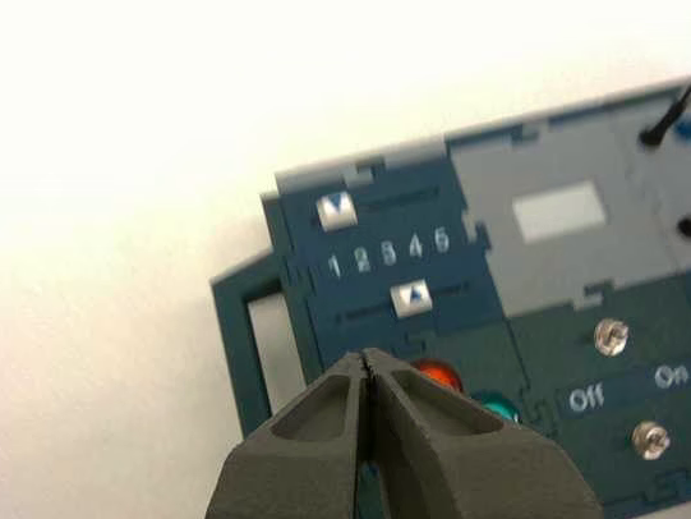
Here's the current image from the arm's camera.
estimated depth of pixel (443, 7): 0.454 m
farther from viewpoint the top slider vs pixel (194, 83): Pixel (194, 83)
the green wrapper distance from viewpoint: Not found
